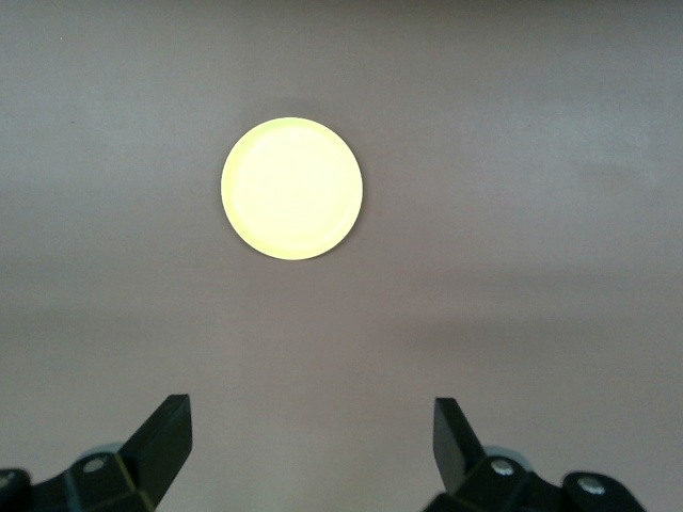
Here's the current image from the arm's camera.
### Would the spot at (466,480) be farther from the viewpoint than the spot at (588,72)?
No

### Say whether the spot at (580,52) is located less than 30 in from the camera that shot this.
Yes

### Please report the distance between the lens and the spot at (204,405). Round it. Reply in plain English.
Measured from the camera, the spot at (204,405) is 24 in away.

### Estimate the distance from the camera to the spot at (591,37). Round it. Reply in plain English.
Along the camera's viewing axis, the spot at (591,37) is 21 in out.

